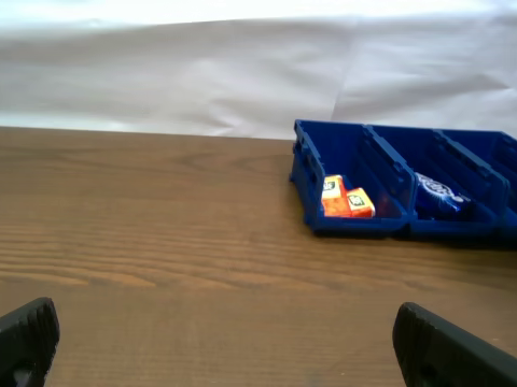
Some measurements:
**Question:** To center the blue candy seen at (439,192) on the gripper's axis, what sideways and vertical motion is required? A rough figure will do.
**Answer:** 23 cm to the right / 10 cm down.

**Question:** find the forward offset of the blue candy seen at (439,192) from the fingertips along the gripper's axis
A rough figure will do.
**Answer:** About 30 cm.

